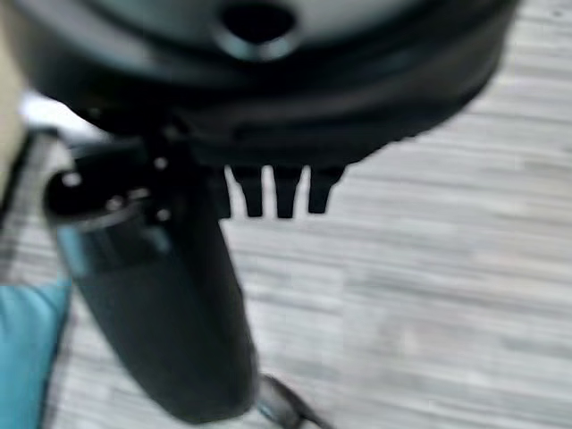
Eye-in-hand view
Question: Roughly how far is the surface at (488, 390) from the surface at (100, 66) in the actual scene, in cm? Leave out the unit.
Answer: 75.7

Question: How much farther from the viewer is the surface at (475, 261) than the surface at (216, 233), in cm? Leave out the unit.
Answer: 52.7

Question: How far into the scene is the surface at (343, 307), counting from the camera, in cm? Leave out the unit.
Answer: 61.3

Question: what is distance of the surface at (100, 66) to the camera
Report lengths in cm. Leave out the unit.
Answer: 4.5

